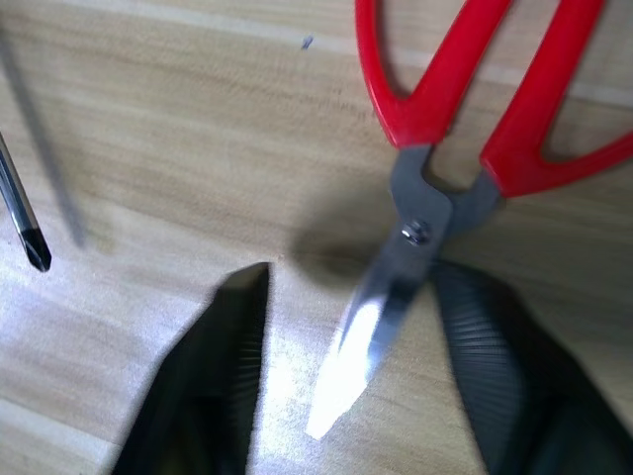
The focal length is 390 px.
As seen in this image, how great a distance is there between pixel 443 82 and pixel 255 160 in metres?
0.05

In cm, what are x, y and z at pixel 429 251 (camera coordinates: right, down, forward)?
(2.9, 0.3, 9.7)

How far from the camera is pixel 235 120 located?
11.1 cm

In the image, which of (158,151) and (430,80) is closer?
(430,80)

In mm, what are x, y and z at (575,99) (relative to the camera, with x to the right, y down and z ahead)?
(61, -33, 90)

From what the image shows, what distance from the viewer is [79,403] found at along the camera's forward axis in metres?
0.13

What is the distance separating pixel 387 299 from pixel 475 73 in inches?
2.36

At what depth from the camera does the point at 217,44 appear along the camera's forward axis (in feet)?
0.36

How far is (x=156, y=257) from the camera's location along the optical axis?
121mm

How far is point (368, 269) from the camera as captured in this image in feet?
0.34

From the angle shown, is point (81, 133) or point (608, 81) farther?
point (81, 133)

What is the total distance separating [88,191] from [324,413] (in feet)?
0.33

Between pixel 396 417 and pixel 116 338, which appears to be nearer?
pixel 396 417

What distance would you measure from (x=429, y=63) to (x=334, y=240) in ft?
0.17

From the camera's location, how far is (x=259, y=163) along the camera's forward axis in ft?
0.36

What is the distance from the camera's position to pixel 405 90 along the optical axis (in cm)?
9.8

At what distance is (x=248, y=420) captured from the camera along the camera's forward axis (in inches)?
3.04

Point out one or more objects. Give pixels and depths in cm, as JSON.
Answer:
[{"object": "red-handled scissors", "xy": [427, 107], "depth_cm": 9.5}]
